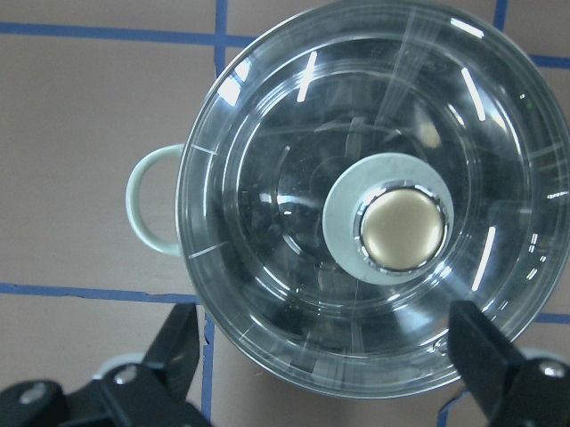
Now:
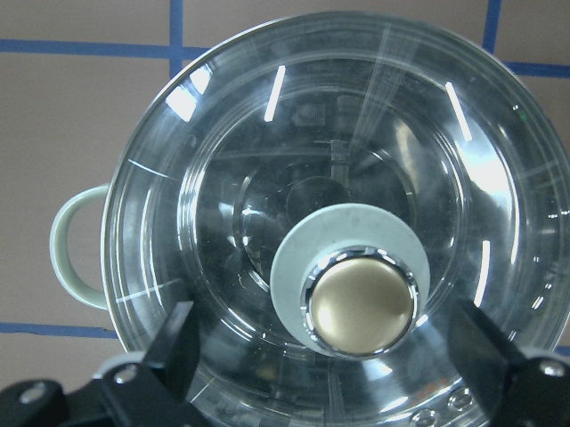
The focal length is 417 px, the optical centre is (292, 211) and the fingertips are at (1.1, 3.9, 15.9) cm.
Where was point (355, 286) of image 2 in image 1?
[397, 213]
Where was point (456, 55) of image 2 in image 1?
[476, 36]
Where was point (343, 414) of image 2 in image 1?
[362, 351]
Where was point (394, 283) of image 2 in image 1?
[429, 210]
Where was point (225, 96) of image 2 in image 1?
[267, 78]
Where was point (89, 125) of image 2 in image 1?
[140, 104]
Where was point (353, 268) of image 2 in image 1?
[395, 198]
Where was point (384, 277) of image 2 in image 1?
[420, 205]
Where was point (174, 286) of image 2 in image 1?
[226, 245]
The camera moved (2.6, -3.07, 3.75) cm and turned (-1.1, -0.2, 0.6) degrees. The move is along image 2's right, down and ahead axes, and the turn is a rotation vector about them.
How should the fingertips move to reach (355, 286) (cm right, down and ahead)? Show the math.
Match in image 1: (397, 213)
Lens distortion: small
Corrected for the turn = (397, 213) rotated by (1.1, 0.2, -0.6) degrees = (399, 204)
Disparity in y = 204 − 286 = -82 px
Pixels from centre = 204 − 211 = -7 px
Depth = (focal length × move down − pixels from centre × move ahead) / disparity = (417 × (-3.07) − (-7) × 3.75) / (-82) = (-1280.19 − (-26.25)) / (-82) = -1253.94 / (-82) = 15.3 cm
Right of the camera = (x − centre x) × depth / focal length = (355 − 292) × 15.3 / 417 = 2.3 cm
Down from the camera = (y − centre y) × depth / focal length = (286 − 211) × 15.3 / 417 = 2.8 cm
From the fingertips = (right, down, depth) − fingertips = (2.3, 2.8, 15.3) − (1.1, 3.9, 15.9) = (1.2, -1.1, -0.6) cm
Between the fingers? maybe
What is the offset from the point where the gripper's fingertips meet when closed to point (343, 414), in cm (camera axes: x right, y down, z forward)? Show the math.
Match in image 1: (362, 351)
Lens distortion: small
Corrected for the turn = (362, 351) rotated by (1.1, 0.2, -0.6) degrees = (364, 341)
Disparity in y = 341 − 414 = -73 px
Pixels from centre = 341 − 211 = 130 px
Depth = (focal length × move down − pixels from centre × move ahead) / disparity = (417 × (-3.07) − 130 × 3.75) / (-73) = (-1280.19 − 487.5) / (-73) = -1767.69 / (-73) = 24.2 cm
Right of the camera = (x − centre x) × depth / focal length = (343 − 292) × 24.2 / 417 = 3.0 cm
Down from the camera = (y − centre y) × depth / focal length = (414 − 211) × 24.2 / 417 = 11.8 cm
From the fingertips = (right, down, depth) − fingertips = (3.0, 11.8, 24.2) − (1.1, 3.9, 15.9) = (1.9, 7.9, 8.3) cm
Between the fingers? no
